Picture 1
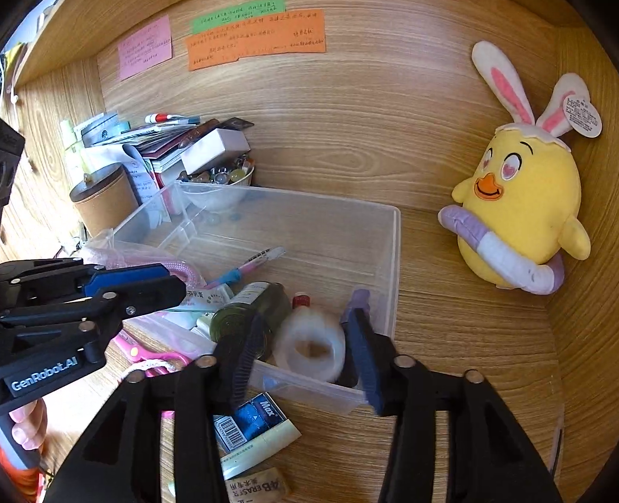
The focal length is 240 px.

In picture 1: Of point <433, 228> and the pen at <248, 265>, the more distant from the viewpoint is point <433, 228>.
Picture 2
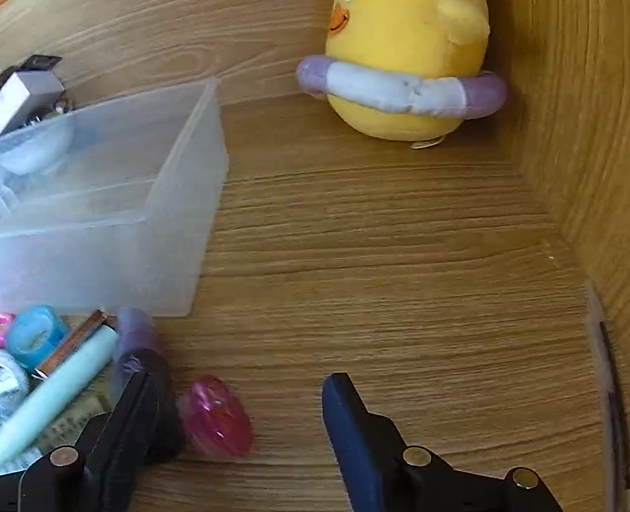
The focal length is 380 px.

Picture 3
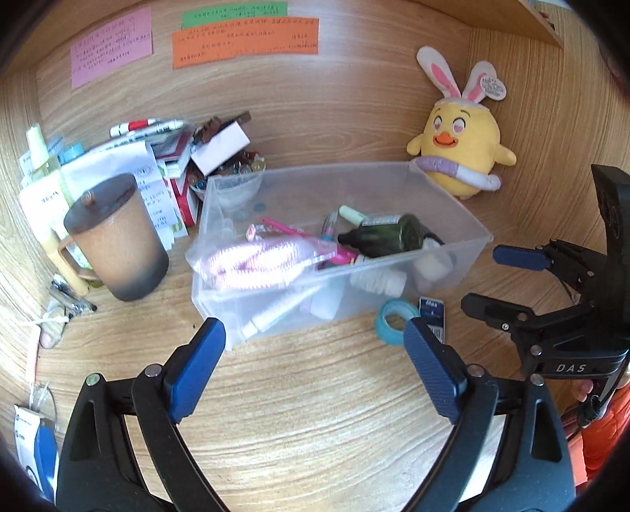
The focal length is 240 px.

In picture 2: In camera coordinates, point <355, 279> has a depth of 20 centimeters.
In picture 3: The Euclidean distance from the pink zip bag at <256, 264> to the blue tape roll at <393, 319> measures 14 centimeters.
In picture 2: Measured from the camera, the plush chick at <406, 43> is 21 centimeters away.
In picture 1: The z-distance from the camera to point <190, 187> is 25 centimeters.
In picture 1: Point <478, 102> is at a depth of 20 centimeters.
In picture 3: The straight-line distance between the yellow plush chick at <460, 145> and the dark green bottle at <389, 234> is 24 centimeters.
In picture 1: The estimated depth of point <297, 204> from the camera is 23 centimeters.
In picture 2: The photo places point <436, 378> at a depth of 16 centimeters.
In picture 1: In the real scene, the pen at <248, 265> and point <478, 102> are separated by 34 centimeters, point to point.
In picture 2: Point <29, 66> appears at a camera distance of 29 centimeters.
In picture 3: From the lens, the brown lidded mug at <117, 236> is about 16 centimeters away.
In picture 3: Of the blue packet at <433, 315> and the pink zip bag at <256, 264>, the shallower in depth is the pink zip bag.
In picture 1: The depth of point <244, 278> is 24 centimeters.
